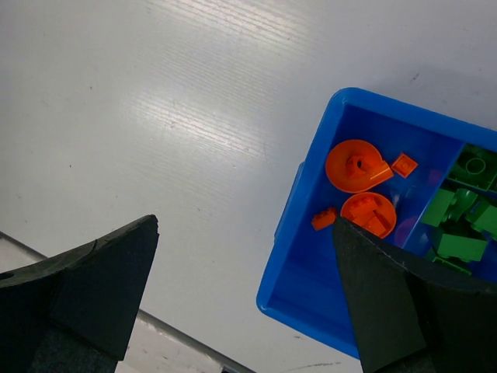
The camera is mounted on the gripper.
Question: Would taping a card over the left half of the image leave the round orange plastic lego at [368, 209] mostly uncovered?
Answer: Yes

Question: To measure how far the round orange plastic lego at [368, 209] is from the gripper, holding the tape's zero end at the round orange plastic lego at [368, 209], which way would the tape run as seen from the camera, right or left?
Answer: Left

